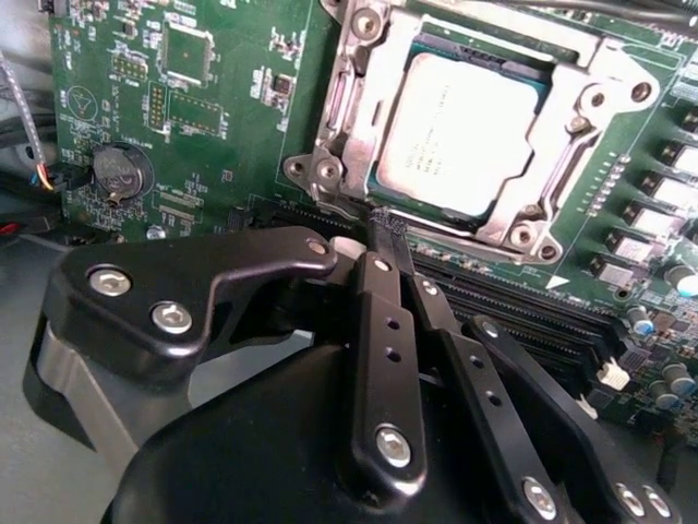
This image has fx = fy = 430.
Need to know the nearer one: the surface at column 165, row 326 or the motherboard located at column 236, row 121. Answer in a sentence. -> Comparing how far the surface at column 165, row 326 and the motherboard located at column 236, row 121 are from the camera, the nearer is the surface at column 165, row 326.
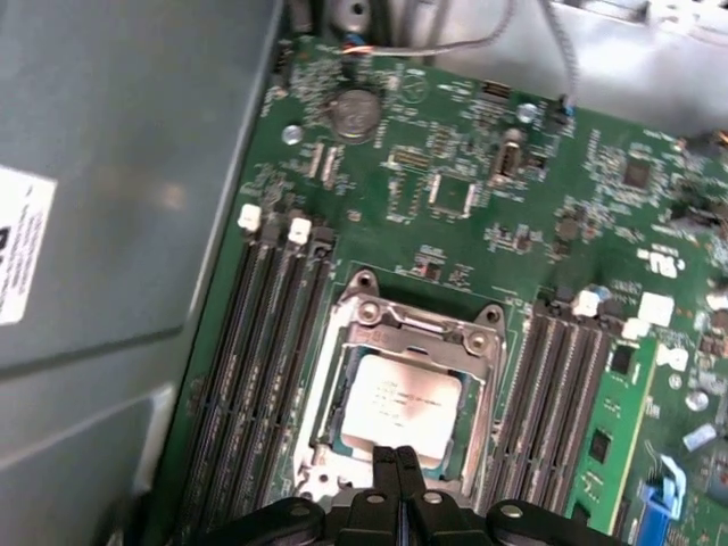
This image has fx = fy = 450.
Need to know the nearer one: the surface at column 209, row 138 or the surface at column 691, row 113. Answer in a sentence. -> Comparing how far the surface at column 209, row 138 and the surface at column 691, row 113 are from the camera, the nearer is the surface at column 209, row 138.
